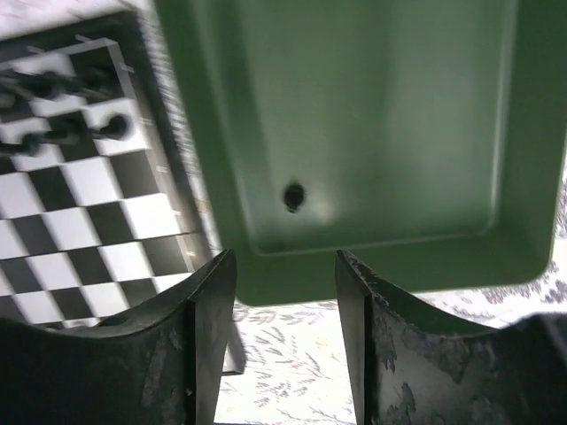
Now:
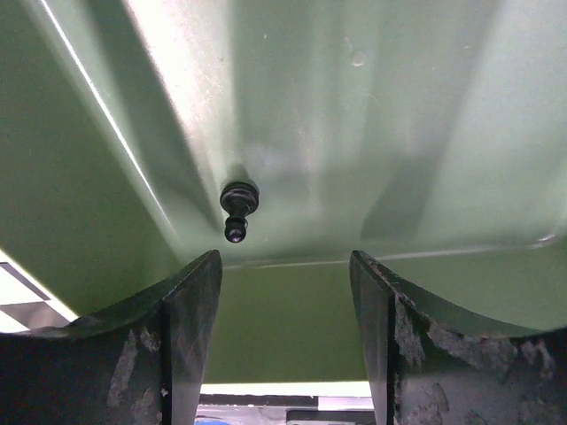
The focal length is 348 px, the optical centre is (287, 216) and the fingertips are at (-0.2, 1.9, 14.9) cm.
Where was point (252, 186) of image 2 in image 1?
[301, 188]
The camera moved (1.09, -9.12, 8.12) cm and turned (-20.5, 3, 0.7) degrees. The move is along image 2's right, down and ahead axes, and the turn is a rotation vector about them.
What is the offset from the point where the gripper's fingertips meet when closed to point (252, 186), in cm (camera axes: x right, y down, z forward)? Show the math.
Match in image 1: (301, 188)
Lens distortion: small
With the camera's turn undone = (301, 188) rotated by (20.5, -3, -0.7) degrees = (282, 53)
Parallax in y = 53 - 186 = -133 px
Pixels from centre = 53 - 216 = -163 px
Depth = (focal length · move down - pixels from centre · move ahead) / parallax = (348 · (-9.12) - (-163) · 8.12) / (-133) = (-3173.76 - (-1323.56)) / (-133) = -1850.2 / (-133) = 13.9 cm
Right of the camera = (x - centre x) · depth / focal length = (252 - 287) · 13.9 / 348 = -1.4 cm
Down from the camera = (y - centre y) · depth / focal length = (186 - 216) · 13.9 / 348 = -1.2 cm
From the fingertips = (right, down, depth) - fingertips = (-1.4, -1.2, 13.9) - (-0.2, 1.9, 14.9) = (-1.2, -3.1, -1.0) cm
If I closed now, would that point be between the fingertips? no
